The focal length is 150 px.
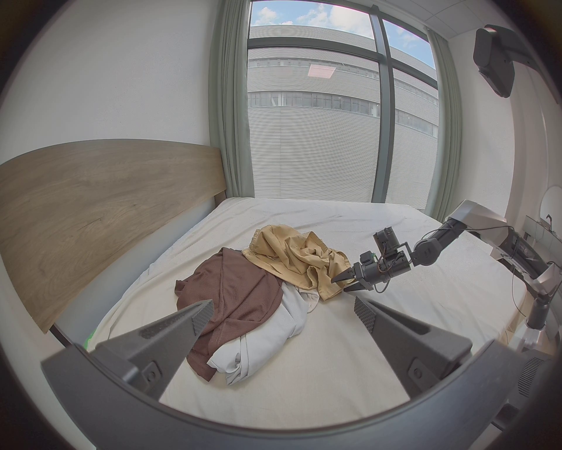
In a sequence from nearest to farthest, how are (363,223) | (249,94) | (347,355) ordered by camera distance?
(347,355), (363,223), (249,94)

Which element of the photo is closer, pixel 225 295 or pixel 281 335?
pixel 281 335

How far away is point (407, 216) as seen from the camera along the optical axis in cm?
103.7

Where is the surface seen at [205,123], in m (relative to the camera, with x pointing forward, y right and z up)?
(1.058, -0.636, 0.860)

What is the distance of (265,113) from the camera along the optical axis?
1.250 m

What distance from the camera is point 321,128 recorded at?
130.5 cm

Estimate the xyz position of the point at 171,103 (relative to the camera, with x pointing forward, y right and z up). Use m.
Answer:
(0.599, -0.619, 0.689)

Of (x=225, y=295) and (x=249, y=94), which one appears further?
(x=249, y=94)

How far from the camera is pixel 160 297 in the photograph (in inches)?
13.70

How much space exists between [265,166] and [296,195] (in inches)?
16.91

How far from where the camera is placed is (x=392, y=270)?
306 millimetres

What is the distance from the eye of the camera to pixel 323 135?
1.329m

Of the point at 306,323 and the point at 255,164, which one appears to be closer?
the point at 306,323

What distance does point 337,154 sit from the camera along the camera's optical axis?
4.580 feet

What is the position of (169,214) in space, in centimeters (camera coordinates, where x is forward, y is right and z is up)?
(63.2, -54.0, 5.4)

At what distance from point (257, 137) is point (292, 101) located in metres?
0.493

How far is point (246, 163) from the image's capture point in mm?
1285

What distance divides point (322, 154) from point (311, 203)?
0.546 metres

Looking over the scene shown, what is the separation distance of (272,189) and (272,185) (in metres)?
0.048

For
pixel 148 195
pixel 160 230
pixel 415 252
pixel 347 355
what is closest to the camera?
pixel 347 355

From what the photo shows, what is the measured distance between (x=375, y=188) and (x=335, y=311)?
160.2 centimetres

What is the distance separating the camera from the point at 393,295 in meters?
0.380

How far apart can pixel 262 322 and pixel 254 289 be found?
105 millimetres
